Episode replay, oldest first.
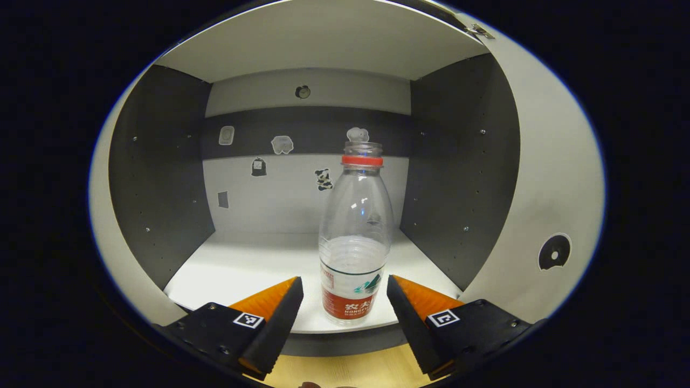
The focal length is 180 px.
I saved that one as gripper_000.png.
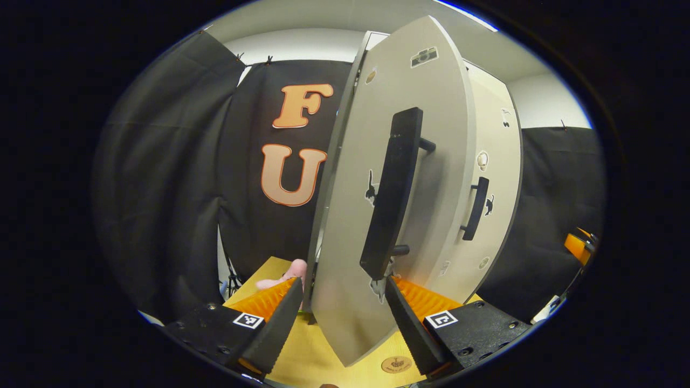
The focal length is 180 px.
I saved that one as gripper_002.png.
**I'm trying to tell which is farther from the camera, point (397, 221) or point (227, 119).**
point (227, 119)

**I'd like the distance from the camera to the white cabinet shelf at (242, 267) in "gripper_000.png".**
~247 mm

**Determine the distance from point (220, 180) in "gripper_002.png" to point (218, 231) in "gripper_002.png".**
~282 mm

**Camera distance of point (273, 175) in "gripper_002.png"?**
~739 mm

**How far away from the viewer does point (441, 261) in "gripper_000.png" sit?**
~254 mm

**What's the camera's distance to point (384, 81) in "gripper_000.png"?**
~308 mm

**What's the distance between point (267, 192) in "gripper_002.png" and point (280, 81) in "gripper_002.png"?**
~699 mm

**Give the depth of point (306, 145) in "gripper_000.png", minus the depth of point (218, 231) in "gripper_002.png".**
-334 mm

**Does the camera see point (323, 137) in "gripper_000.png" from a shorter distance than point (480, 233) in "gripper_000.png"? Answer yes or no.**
no

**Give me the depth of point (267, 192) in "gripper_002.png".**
~749 mm

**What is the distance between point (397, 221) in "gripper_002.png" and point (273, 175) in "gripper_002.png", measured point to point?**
~734 mm

